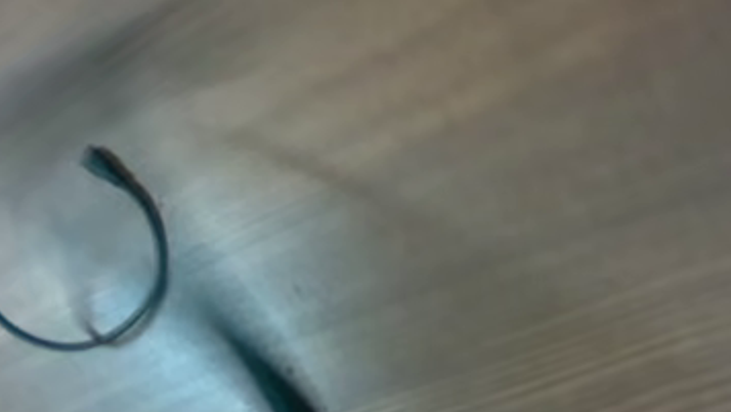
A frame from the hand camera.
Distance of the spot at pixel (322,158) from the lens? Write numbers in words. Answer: sixteen inches
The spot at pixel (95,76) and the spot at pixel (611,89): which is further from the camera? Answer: the spot at pixel (95,76)
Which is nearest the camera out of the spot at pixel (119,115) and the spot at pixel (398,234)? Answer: the spot at pixel (398,234)
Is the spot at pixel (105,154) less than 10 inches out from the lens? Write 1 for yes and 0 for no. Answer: 0
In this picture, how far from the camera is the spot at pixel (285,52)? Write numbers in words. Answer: sixteen inches
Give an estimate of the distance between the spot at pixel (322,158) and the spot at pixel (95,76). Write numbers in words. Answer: seven inches
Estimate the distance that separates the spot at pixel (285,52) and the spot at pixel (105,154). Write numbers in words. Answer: six inches
